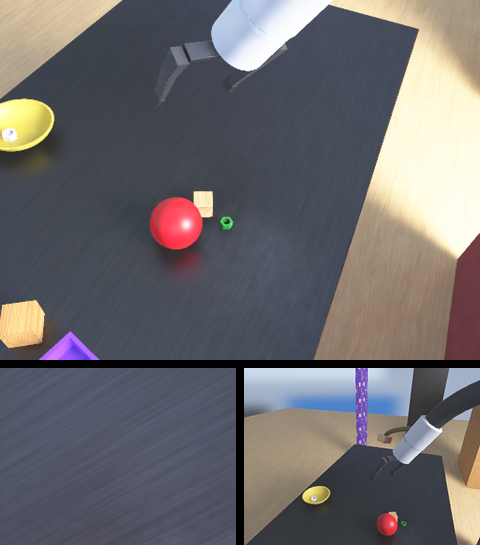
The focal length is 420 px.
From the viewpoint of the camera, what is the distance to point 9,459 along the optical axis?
0.209 meters

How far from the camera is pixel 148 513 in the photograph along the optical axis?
0.664ft

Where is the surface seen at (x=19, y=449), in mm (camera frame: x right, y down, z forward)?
(-50, -3, 209)

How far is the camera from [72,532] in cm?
20.4

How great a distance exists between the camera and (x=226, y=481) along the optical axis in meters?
0.201

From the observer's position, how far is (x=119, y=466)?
8.06 inches

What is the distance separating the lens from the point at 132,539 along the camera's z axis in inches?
7.96

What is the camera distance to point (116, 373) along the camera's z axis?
0.682ft

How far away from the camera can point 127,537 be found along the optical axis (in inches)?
7.96

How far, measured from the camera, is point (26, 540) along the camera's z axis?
0.206 m
